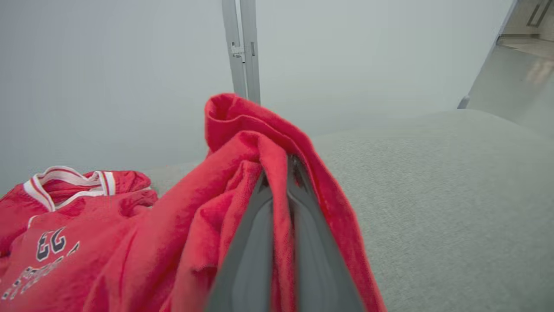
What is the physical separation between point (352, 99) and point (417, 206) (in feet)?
1.73

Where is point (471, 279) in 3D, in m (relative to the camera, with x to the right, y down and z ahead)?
(0.204, 0.136, 0.209)

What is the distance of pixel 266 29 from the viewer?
536 mm

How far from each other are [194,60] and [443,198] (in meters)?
0.58

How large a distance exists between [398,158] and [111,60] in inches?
25.59

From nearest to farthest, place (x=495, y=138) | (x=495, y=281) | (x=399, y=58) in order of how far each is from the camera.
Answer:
1. (x=495, y=281)
2. (x=495, y=138)
3. (x=399, y=58)

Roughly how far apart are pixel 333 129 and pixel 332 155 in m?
0.44

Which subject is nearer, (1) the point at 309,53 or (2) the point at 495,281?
(2) the point at 495,281

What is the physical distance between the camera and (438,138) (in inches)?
16.61

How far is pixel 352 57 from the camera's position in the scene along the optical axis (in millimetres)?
644

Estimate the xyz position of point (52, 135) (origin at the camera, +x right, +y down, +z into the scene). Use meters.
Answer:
(-0.598, -0.036, 0.534)

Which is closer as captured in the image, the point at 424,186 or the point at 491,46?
the point at 424,186

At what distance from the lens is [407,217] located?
0.27 metres

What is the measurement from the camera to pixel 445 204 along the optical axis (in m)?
0.28

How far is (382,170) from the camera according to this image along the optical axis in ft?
1.11

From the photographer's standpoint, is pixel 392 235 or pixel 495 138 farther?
pixel 495 138

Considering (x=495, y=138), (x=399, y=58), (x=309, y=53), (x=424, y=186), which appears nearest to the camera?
(x=424, y=186)

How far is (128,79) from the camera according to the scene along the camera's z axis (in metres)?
0.51

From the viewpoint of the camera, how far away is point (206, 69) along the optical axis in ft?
1.81

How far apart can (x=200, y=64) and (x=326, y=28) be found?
0.35 metres

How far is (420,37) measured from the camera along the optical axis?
0.67 metres

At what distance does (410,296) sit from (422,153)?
0.27 m

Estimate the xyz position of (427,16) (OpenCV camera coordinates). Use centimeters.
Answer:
(46.7, -41.1, 63.0)
